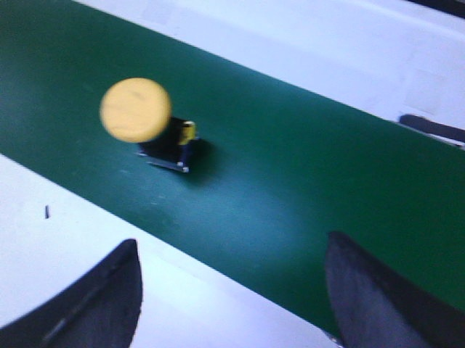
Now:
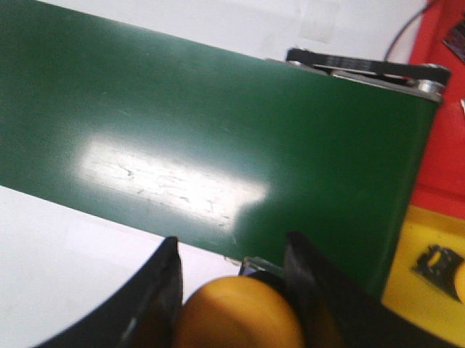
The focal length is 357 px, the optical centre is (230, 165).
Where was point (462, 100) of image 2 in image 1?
out of view
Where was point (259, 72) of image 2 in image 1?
[381, 132]
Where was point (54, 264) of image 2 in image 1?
hidden
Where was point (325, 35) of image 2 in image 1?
[430, 107]
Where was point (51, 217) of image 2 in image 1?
hidden
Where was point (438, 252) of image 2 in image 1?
out of view
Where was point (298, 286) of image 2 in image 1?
on the gripper
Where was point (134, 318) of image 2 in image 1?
on the gripper
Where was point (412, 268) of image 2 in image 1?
out of view
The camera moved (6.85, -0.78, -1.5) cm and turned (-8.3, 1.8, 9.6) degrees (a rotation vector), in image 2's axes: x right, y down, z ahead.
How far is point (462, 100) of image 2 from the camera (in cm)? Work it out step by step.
Same point in image 1: out of view, so can't triangulate
Depth ~ 31.2 cm
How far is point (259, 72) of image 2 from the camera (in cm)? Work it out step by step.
Same point in image 1: (381, 132)
Lens distortion: small
Without the rotation = (381, 132) rotated by (8.3, -1.8, -9.6) degrees = (360, 55)
Shift in x = 360 - 259 = 101 px
Pixels from centre = 360 - 230 = 130 px
Depth = (focal length * move right - pixels from centre * move ahead) / shift = (357 * 6.85 - 130 * (-1.5)) / 101 = (2445.45 - (-195)) / 101 = 2640.45 / 101 = 26.1 cm
